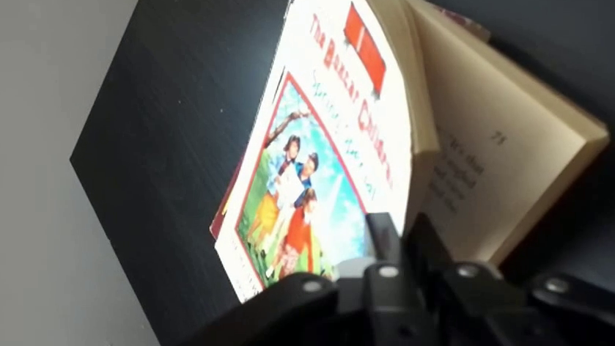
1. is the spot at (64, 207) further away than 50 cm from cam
yep
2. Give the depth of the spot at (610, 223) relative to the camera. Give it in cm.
about 22.6 cm
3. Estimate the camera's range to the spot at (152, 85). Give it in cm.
about 46.8 cm
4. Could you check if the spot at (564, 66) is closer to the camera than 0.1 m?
nope
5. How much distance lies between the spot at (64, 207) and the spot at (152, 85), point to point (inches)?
about 10.9 in
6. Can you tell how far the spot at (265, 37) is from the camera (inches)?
about 14.8 in
